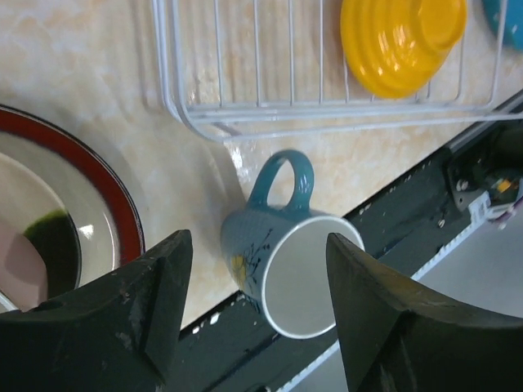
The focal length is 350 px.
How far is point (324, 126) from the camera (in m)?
0.333
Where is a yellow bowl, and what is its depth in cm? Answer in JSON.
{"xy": [401, 34], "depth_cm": 27.2}
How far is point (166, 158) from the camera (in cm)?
27.1
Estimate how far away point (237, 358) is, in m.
0.329
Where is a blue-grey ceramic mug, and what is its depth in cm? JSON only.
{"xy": [273, 234], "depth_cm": 21.5}
